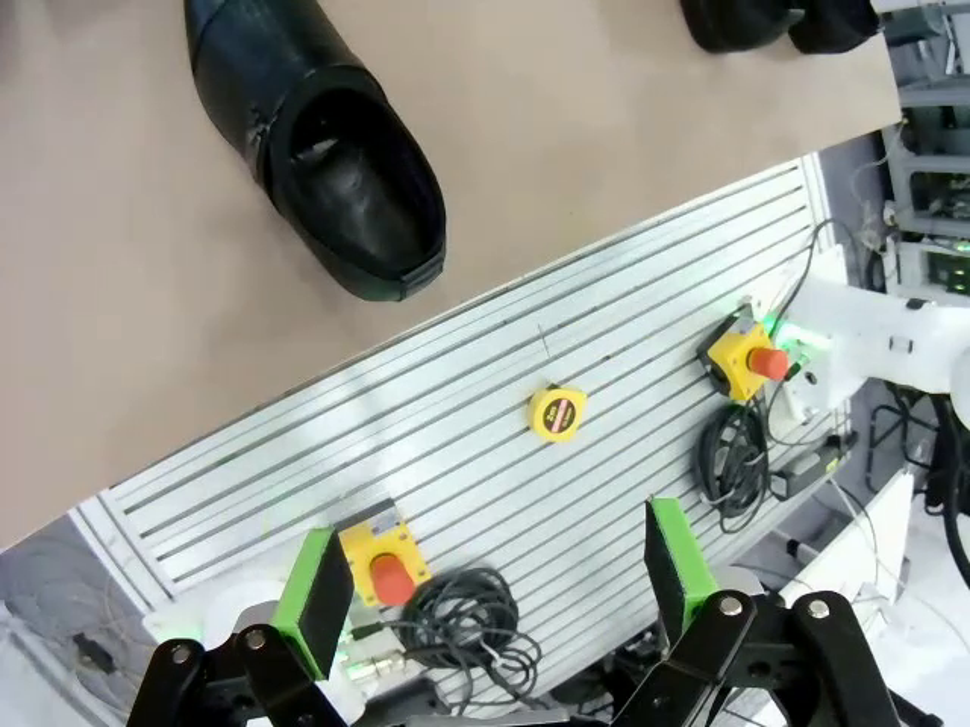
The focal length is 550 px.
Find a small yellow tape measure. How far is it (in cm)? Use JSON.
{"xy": [556, 408], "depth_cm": 60.2}
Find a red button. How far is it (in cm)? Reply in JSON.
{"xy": [388, 574], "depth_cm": 51.6}
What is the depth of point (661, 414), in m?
0.679
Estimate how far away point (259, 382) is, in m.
0.372
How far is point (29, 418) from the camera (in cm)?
29.6
